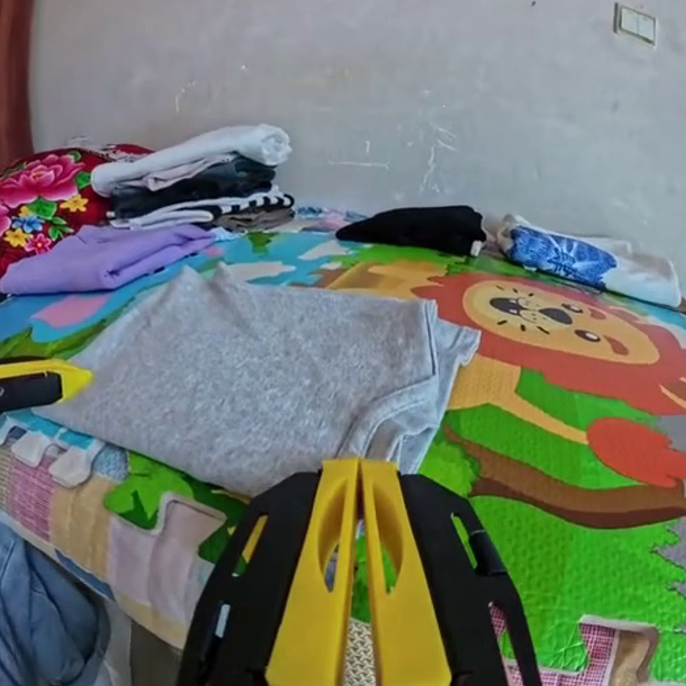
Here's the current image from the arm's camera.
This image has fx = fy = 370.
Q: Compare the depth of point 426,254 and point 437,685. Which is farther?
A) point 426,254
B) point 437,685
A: A
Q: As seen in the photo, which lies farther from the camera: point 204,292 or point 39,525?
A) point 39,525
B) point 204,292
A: B
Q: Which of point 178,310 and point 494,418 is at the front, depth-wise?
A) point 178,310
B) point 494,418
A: B
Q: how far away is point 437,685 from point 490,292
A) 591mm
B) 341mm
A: A
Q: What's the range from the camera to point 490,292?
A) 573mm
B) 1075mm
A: A
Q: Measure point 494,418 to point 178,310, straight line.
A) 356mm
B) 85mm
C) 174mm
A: A
